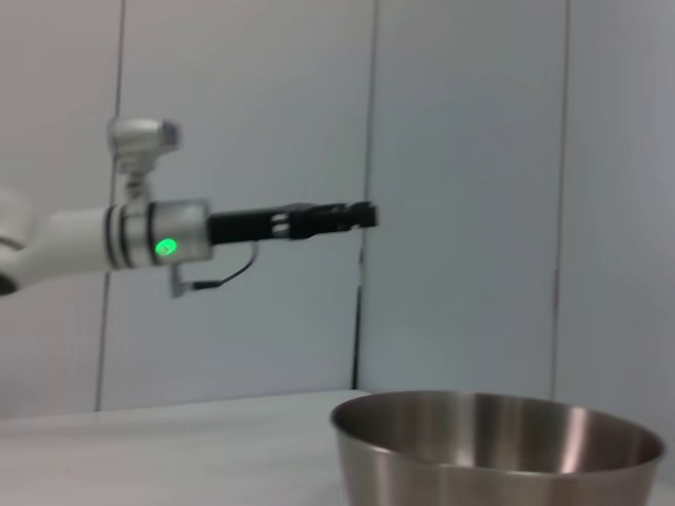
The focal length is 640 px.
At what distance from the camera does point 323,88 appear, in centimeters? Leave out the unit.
100.8
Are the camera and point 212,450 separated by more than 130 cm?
no
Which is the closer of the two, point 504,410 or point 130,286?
point 504,410
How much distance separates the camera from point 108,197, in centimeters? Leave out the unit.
83.5
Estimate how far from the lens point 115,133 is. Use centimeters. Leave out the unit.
60.7
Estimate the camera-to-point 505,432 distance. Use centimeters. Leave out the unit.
52.0
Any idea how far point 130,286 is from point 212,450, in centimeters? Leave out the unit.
27.4
